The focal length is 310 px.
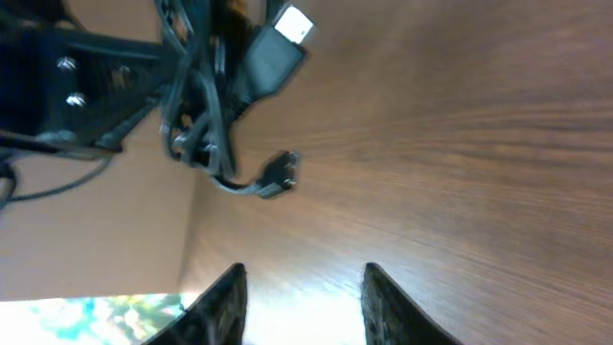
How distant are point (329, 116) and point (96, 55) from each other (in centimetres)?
25.3

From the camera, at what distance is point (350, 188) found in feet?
1.086

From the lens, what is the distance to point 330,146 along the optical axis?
0.370 metres

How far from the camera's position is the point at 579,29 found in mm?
182

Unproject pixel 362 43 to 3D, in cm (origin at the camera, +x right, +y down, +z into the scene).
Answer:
(6.6, -14.4, 34.9)

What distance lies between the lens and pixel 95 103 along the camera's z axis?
0.576 feet

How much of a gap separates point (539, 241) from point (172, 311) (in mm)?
2757

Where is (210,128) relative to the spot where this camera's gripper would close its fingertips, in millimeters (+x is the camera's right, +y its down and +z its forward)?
(-53, -59, 81)

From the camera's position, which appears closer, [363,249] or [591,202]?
[591,202]

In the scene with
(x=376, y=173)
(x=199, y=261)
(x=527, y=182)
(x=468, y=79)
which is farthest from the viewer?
(x=199, y=261)

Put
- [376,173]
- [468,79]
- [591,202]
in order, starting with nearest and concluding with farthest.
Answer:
[591,202], [468,79], [376,173]

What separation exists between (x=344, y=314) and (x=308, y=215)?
12.3 cm

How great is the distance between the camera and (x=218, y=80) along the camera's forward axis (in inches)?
6.51

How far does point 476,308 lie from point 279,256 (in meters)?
0.273

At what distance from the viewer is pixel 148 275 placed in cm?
82.2

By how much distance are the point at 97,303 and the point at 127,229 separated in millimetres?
1864

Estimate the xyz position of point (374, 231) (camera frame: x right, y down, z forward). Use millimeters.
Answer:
(66, 57, 295)

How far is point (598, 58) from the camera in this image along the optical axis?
0.173 m

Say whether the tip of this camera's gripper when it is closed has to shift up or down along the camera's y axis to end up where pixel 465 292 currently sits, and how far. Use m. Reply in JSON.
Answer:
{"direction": "down", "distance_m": 0.050}

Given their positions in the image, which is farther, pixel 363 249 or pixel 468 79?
pixel 363 249

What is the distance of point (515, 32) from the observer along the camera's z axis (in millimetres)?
212

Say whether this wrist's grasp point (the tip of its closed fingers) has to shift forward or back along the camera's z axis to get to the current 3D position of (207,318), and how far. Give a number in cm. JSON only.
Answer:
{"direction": "back", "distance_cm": 3.2}

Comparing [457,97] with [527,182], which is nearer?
[527,182]

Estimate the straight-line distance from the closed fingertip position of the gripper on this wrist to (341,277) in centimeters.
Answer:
24.3

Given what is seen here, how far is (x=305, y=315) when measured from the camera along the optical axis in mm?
365

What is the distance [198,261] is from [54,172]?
1.259ft

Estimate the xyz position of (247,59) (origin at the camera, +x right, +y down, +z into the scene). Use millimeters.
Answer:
(-30, -59, 165)
